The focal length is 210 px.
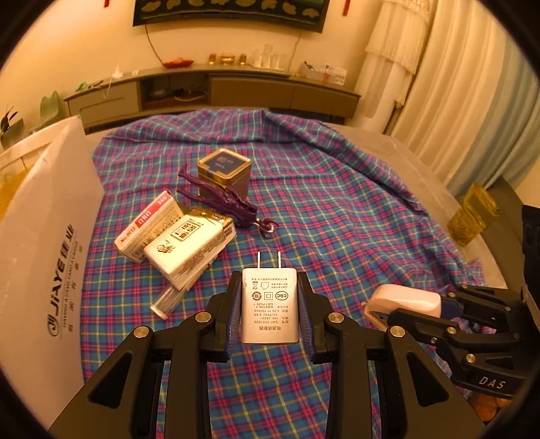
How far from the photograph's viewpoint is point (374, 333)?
0.070 metres

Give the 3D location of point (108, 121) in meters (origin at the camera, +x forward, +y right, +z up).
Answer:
(1.017, -1.120, 0.727)

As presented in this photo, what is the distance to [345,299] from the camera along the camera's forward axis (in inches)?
7.29

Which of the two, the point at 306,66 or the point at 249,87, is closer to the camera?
the point at 249,87

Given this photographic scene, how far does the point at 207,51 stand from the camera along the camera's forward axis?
112.8 cm

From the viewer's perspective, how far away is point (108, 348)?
11.5 cm

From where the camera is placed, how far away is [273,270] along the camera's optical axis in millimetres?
113

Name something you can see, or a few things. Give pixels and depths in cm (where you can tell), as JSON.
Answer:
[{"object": "purple dragon keyring", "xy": [230, 203]}, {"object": "square tin", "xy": [224, 172], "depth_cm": 20.6}, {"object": "clear tube", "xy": [168, 301]}, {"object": "white plug adapter", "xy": [270, 306], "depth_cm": 10.2}, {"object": "white container", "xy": [44, 243]}, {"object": "plaid cloth", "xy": [338, 209], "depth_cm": 26.2}]

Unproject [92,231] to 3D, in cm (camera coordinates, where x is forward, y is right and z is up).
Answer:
(18.1, -20.5, -0.9)

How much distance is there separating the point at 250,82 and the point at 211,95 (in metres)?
0.265

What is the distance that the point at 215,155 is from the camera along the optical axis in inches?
8.80

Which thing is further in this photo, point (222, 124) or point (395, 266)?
point (222, 124)

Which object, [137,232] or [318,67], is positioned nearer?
[137,232]

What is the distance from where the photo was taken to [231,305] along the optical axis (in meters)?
0.090

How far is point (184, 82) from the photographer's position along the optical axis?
1234 millimetres

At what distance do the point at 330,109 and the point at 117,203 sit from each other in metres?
1.622

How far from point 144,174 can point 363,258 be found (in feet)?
1.014

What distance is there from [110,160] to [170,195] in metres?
0.218
